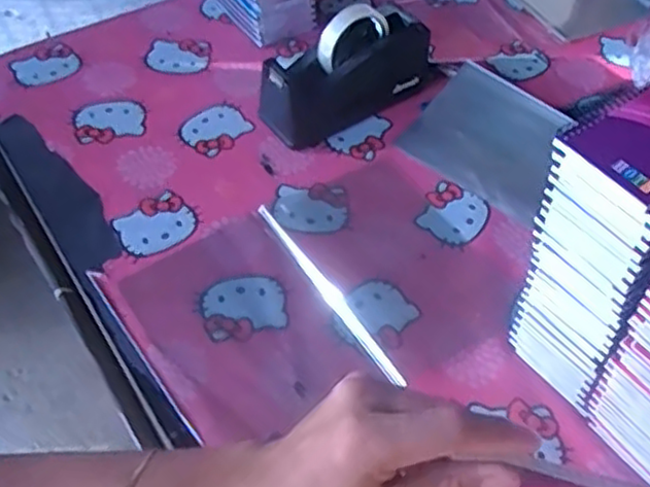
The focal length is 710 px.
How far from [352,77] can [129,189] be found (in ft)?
0.92

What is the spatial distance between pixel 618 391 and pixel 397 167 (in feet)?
1.23

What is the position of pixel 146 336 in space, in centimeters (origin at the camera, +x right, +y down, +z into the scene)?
(-16.1, 8.4, 66.6)

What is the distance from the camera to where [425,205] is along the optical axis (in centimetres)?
78.2

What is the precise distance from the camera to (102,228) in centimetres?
75.6

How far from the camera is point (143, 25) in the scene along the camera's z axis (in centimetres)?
99.1

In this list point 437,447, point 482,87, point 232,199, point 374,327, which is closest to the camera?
point 437,447

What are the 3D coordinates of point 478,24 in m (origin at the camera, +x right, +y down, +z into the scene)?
(0.231, -0.330, 1.046)

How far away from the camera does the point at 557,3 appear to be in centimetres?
120.8

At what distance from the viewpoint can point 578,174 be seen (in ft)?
1.57

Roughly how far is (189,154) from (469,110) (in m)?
0.34

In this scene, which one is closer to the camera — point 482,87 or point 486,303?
point 486,303

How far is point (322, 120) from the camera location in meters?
0.83

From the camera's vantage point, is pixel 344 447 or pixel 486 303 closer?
pixel 344 447

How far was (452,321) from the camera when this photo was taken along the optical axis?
0.68 metres

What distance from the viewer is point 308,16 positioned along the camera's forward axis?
98.0 cm

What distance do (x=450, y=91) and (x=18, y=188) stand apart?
1.693ft

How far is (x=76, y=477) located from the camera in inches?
14.81

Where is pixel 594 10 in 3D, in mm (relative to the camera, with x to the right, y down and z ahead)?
(482, -416, 1225)

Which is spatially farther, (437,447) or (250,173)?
(250,173)

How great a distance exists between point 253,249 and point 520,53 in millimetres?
479

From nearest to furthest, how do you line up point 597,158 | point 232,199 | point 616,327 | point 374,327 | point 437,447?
point 437,447, point 597,158, point 616,327, point 374,327, point 232,199

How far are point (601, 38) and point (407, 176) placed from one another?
408mm
